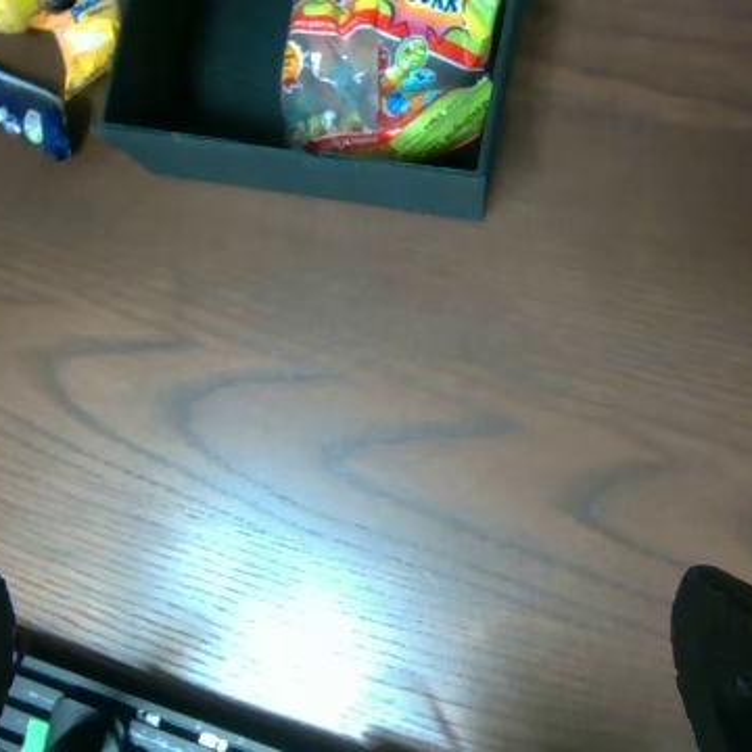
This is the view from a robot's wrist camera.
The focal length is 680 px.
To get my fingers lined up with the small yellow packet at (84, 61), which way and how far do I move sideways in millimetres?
left 149 millimeters
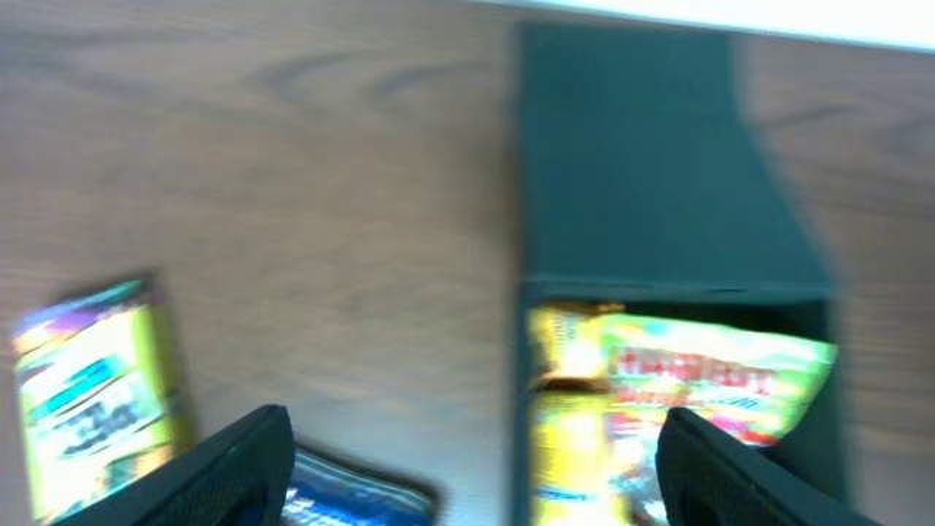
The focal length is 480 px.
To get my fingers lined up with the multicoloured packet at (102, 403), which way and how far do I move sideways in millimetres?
left 240 millimeters
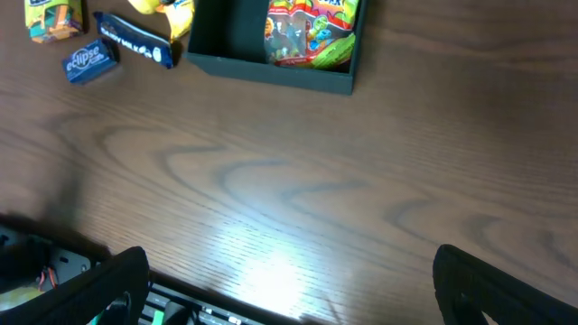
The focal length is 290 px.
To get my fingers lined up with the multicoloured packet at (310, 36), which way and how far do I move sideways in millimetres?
right 27 millimeters
